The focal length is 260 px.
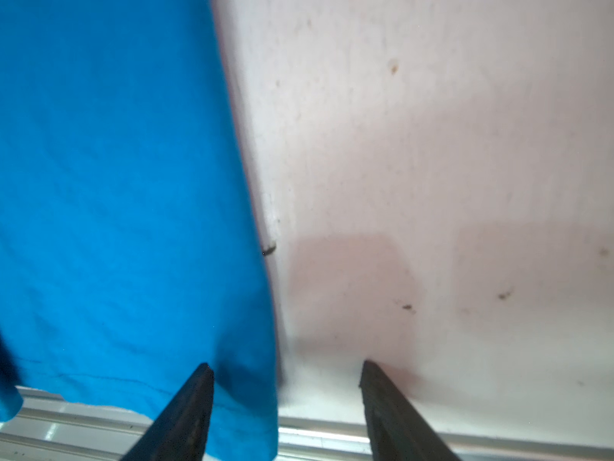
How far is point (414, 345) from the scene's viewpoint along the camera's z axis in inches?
3.63

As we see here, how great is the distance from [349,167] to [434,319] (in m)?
0.054

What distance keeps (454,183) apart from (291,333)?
7.2 centimetres

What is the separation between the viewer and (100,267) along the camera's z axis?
94mm

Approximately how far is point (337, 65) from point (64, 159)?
9.0 centimetres

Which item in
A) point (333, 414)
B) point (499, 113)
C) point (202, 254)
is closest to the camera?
point (499, 113)

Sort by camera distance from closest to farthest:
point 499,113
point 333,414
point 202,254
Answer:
1. point 499,113
2. point 202,254
3. point 333,414

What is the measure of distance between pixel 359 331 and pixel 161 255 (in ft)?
0.246

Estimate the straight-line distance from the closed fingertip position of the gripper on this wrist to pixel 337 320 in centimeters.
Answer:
2.8

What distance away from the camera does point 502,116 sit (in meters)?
0.065

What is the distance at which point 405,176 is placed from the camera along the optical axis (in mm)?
73

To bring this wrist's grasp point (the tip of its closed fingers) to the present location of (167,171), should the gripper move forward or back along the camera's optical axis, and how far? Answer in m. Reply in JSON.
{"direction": "back", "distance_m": 0.018}

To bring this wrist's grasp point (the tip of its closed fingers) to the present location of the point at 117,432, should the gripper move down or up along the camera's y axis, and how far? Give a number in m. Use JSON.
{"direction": "down", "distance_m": 0.062}

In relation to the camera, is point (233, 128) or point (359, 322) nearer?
point (233, 128)

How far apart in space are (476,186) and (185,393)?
0.319 feet

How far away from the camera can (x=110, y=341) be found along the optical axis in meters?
0.109

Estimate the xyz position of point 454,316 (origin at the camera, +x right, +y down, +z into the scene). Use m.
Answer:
(0.046, 0.026, 0.086)

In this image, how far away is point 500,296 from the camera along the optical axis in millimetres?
81

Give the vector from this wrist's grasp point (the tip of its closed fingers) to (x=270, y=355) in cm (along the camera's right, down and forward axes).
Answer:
(-0.5, -0.5, 0.4)

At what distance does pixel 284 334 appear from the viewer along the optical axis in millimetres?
99

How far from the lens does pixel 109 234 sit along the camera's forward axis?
0.087 metres

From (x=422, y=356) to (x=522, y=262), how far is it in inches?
1.64

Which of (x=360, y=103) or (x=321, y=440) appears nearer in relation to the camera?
(x=360, y=103)

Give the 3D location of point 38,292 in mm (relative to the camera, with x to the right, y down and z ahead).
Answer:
(-120, 26, 105)

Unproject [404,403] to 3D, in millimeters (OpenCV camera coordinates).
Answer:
(26, 45, 74)

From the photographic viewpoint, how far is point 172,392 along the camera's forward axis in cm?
11.5
